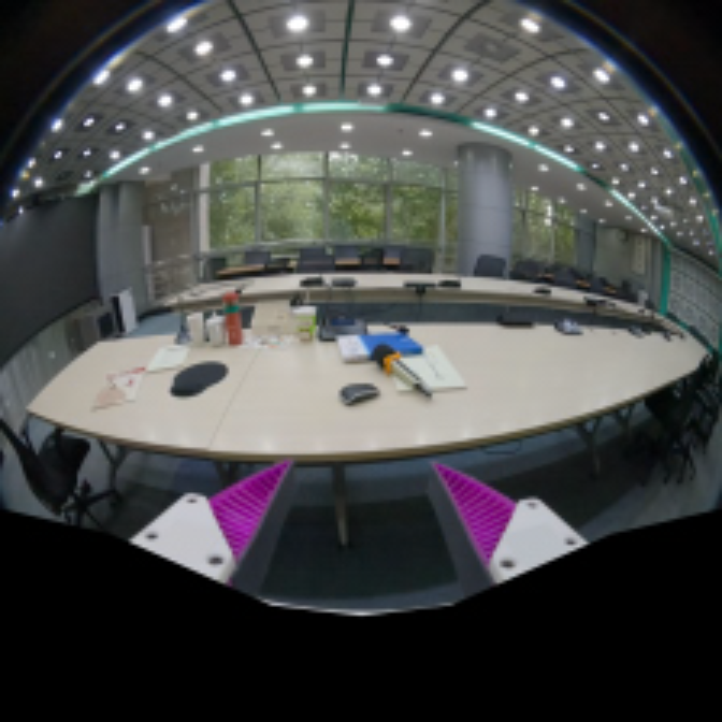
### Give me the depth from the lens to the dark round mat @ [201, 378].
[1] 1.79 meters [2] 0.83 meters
2

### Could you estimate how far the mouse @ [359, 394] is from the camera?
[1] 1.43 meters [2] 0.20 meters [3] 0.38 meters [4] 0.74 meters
4

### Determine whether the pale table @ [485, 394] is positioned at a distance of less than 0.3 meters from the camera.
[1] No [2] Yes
1

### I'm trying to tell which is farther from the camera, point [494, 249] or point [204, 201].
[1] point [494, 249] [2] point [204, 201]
2

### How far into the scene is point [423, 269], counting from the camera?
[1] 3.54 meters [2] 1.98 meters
1

